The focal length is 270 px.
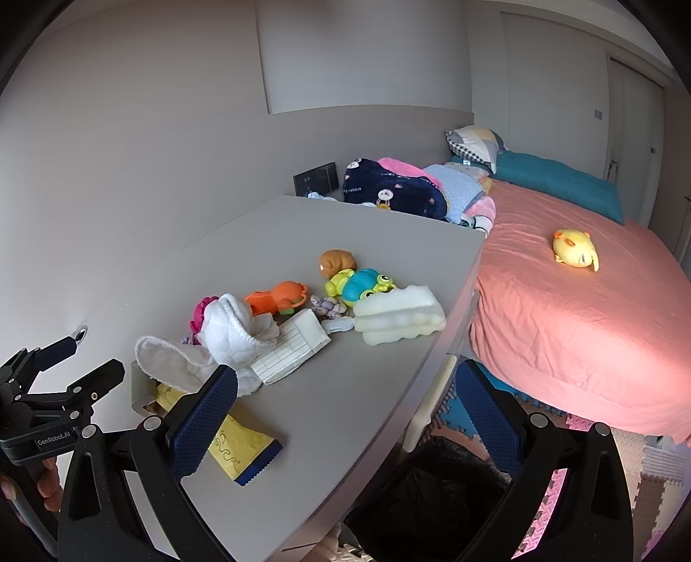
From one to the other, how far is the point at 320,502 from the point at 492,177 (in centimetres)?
194.7

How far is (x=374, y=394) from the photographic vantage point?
0.205 metres

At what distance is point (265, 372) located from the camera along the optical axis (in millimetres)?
215

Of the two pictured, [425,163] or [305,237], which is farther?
[425,163]

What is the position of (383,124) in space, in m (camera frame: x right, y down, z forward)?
(0.151, -0.658, 0.896)

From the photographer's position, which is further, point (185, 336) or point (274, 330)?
point (185, 336)

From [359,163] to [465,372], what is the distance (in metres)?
0.737

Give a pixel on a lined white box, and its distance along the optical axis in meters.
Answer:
(290, 350), 0.218 meters

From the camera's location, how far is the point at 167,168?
380mm

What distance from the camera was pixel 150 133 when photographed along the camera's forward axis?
0.318 meters

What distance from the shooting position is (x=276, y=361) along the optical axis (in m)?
0.217

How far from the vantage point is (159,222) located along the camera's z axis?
0.407m

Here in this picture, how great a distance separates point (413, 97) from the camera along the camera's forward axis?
1.030 m

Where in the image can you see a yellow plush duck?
[575,251]

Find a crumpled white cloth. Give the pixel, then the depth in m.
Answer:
(225, 342), 0.173 m

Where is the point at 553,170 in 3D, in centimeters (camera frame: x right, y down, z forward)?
(143.8, -83.4, 127.1)

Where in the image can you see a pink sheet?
(583, 324)

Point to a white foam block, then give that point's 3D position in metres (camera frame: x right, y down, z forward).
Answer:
[402, 320], at (0.051, 0.026, 0.235)

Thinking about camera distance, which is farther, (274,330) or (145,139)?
(145,139)

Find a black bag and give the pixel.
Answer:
(432, 502)

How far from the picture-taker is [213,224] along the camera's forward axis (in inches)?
20.25

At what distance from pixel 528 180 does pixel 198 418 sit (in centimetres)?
200.0

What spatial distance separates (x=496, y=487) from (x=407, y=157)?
134.6cm
